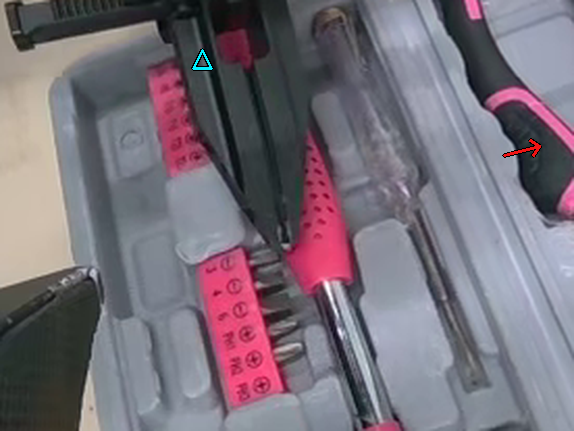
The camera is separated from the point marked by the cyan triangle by 230 millimetres.
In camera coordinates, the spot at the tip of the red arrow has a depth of 241 millimetres.
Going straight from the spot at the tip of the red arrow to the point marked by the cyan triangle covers 102 millimetres.
